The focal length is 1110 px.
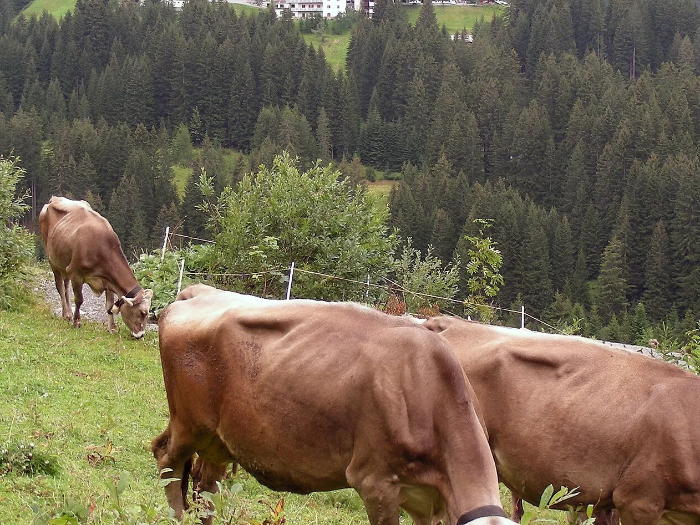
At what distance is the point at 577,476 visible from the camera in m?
9.24

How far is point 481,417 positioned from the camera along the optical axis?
955 centimetres

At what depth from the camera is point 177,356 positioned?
29.0 feet

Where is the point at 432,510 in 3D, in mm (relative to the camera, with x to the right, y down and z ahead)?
(584, 1745, 7784)

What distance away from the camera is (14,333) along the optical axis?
61.3ft

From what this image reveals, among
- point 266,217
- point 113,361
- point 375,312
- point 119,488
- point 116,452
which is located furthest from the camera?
point 266,217

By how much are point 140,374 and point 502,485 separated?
29.1 feet

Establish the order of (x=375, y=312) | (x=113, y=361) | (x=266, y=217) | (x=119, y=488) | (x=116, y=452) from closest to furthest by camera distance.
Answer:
(x=119, y=488), (x=375, y=312), (x=116, y=452), (x=113, y=361), (x=266, y=217)

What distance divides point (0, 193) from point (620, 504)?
52.3 ft

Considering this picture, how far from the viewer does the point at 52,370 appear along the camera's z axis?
54.2 ft

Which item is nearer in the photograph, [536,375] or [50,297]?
[536,375]

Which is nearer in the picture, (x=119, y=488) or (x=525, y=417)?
(x=119, y=488)

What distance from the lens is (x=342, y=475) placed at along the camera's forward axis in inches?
317

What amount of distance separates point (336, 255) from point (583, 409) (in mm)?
17308

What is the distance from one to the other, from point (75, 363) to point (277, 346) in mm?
10044

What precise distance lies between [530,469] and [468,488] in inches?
94.0

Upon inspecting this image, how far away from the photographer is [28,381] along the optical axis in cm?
1514

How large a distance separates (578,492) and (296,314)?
9.65 feet

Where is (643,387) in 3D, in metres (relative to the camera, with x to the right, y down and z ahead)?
(2.44, 1.04, 9.11)

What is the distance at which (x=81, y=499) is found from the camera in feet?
27.7

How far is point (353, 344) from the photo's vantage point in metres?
8.02

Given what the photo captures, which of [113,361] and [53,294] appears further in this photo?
[53,294]

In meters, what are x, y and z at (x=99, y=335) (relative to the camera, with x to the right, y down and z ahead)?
(-4.71, 1.37, 21.21)
